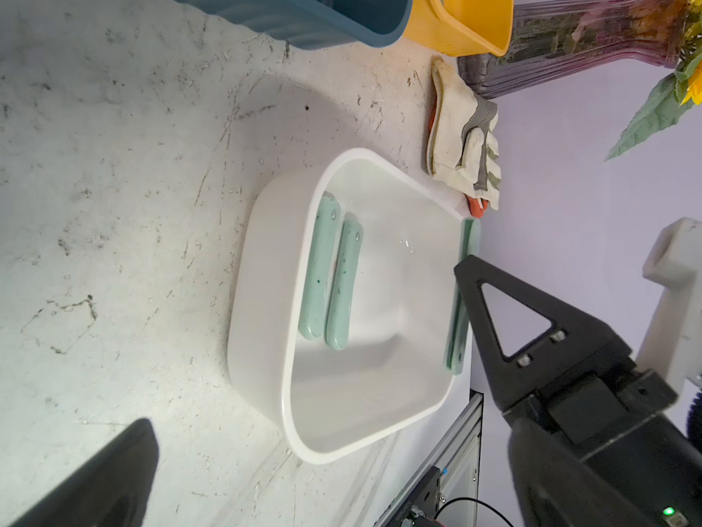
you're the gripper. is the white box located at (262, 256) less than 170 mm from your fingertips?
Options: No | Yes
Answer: Yes
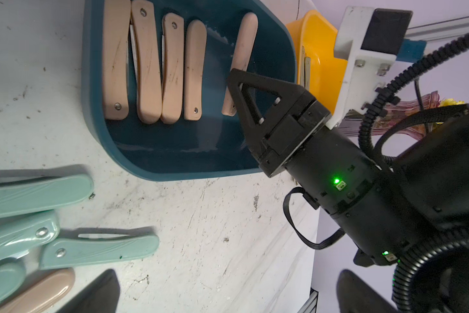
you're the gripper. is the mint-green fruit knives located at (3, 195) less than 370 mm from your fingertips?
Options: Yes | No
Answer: Yes
